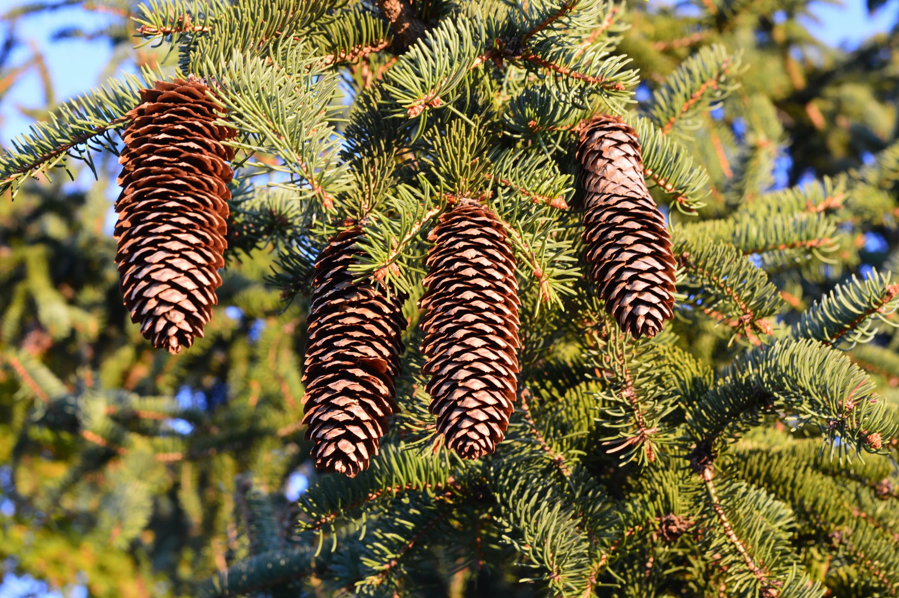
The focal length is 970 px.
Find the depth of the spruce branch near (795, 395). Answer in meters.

approximately 0.451 meters

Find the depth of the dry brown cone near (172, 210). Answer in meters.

approximately 0.402 meters

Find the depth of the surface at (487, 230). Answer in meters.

approximately 0.429 meters

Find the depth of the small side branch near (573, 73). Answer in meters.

approximately 0.460 meters

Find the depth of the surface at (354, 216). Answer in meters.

approximately 0.450 meters

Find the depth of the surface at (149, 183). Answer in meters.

approximately 0.409 meters

